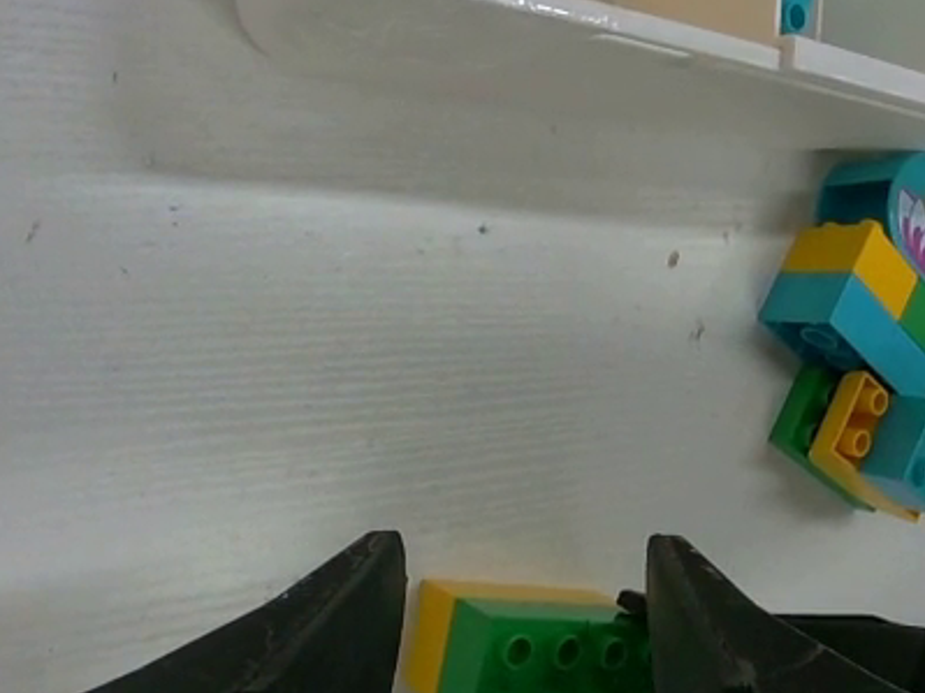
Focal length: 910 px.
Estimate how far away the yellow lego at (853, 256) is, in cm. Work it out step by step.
Physical span ~ 4.2 cm
Edges: (803, 234), (916, 283)
Span in pixels = sqrt((916 - 803)**2 + (283 - 234)**2) = 123 px
Distance from the camera = focal length * physical span / span in pixels = 910 * 4.2 / 123 = 31.1 cm
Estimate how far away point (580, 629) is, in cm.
24.0
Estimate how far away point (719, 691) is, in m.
0.089
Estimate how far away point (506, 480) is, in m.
0.268
